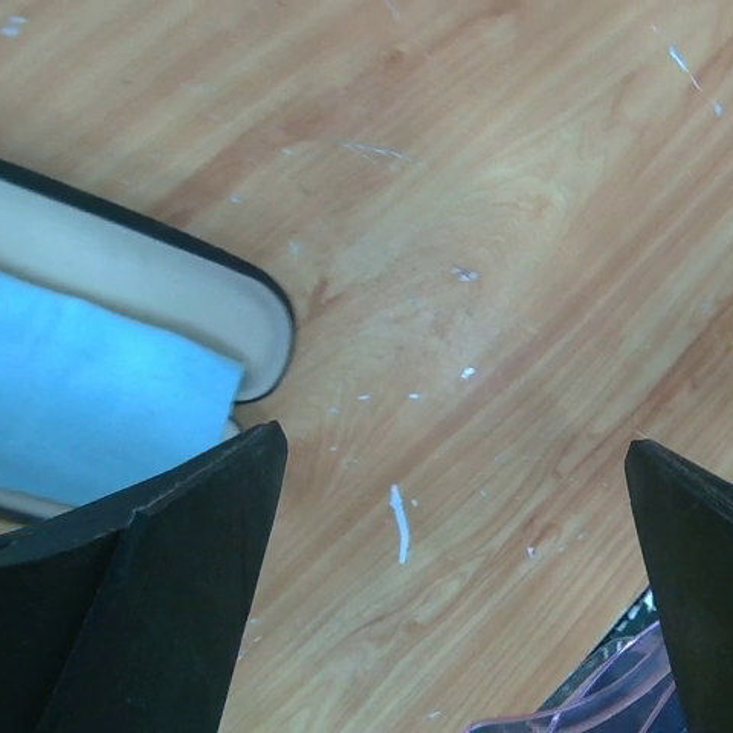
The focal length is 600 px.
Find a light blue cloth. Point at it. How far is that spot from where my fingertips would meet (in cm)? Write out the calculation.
Where the fingertips would meet: at (452, 446), depth ≈ 14.9 cm
Light blue cloth: at (84, 400), depth ≈ 21.2 cm
Ahead = object depth − fingertip depth = 21.2 − 14.9 = 6.3 cm
Right of the fingertips ≈ -13.2 cm
Down from the fingertips ≈ -0.8 cm
Total distance = √(ahead² + right² + down²) = √(6.3² + (-13.2)² + (-0.8)²) = 14.6 cm
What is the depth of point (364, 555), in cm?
25.2
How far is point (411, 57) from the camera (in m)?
0.260
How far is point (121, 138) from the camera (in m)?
0.229
